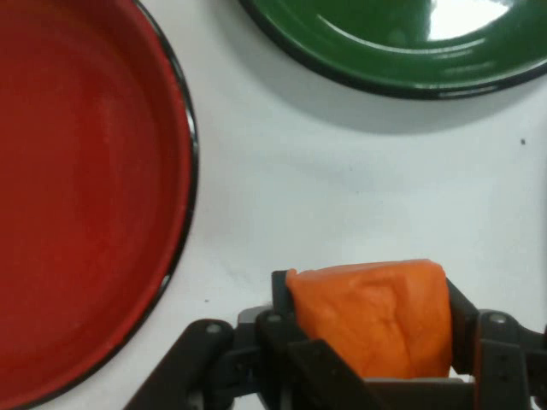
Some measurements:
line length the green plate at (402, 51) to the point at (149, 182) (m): 0.15
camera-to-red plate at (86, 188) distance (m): 0.28
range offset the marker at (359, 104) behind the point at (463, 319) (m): Not found
